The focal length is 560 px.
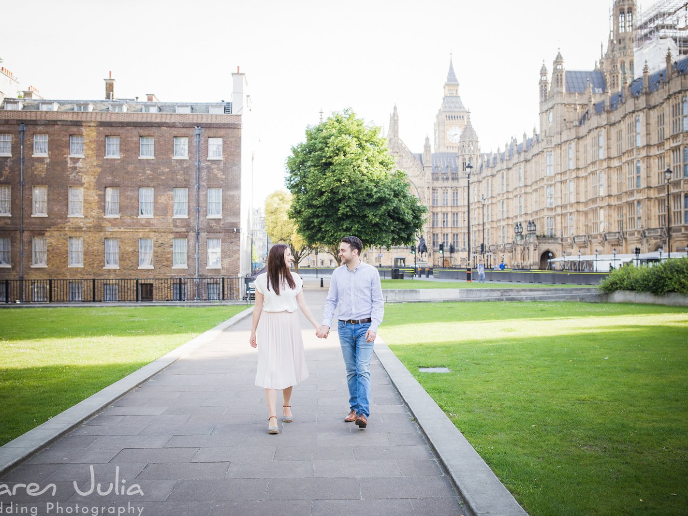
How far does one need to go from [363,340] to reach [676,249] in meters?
52.0

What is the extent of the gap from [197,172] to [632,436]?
1143 inches

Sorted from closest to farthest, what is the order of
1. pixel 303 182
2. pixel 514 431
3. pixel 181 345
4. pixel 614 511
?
pixel 614 511 → pixel 514 431 → pixel 181 345 → pixel 303 182

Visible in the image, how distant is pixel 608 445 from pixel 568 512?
1.59m

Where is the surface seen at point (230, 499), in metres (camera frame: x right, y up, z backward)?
(-0.85, -1.81, -4.22)

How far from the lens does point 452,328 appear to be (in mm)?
14967

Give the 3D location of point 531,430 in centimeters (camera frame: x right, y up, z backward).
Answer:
(189, -174, -559)

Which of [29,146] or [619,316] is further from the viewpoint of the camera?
[29,146]

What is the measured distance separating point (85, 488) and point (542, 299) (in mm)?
25159

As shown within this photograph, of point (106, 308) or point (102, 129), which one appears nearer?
point (106, 308)

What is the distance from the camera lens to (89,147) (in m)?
31.5

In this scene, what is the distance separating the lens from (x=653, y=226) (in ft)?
171

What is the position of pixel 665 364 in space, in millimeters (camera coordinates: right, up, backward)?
(5185, -1725, -8905)

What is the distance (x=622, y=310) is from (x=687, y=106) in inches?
1432

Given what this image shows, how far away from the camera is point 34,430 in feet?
18.7

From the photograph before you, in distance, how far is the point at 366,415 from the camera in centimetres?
606

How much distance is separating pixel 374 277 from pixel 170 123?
28.3 metres

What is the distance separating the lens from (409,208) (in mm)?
38269

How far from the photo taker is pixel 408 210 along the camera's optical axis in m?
37.7

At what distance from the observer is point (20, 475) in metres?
4.70

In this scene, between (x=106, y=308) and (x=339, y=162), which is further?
(x=339, y=162)

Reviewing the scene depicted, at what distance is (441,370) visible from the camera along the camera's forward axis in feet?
29.0

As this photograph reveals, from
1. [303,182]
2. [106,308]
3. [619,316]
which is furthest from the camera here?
[303,182]
